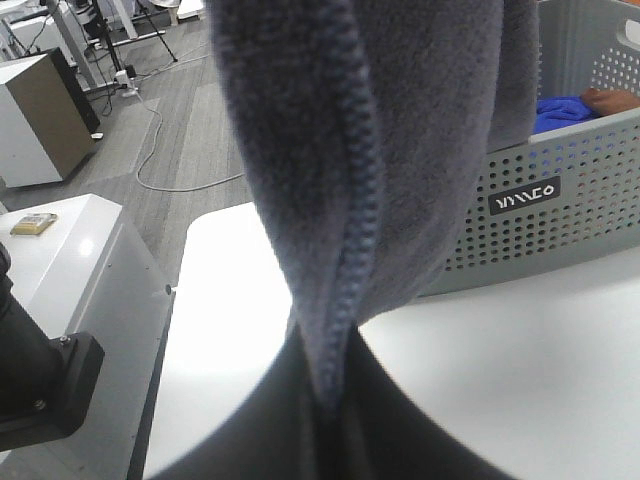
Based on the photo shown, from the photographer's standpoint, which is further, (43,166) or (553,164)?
(43,166)

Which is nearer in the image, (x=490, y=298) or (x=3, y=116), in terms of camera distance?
(x=490, y=298)

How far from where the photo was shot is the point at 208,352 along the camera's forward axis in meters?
0.425

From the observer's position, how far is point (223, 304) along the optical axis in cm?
45.8

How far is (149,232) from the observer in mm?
1839

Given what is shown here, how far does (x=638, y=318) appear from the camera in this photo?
0.374m

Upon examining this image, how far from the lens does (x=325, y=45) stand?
0.077 meters

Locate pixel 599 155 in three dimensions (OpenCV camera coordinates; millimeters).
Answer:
(192, -46, 348)

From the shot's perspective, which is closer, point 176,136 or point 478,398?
point 478,398

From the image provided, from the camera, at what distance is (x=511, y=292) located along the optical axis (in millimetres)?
408

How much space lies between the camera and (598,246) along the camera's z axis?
40.8cm

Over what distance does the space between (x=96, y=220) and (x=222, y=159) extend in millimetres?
1222

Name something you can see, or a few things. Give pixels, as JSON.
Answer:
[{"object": "towel", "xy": [420, 120]}, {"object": "blue cloth", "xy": [565, 105]}]

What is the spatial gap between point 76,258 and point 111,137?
1.742 m

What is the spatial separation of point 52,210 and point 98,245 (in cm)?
15.3

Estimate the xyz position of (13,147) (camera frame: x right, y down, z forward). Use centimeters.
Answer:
(-121.1, -29.8, 199.7)

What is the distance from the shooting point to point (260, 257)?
490mm

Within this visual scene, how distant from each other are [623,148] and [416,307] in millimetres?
189
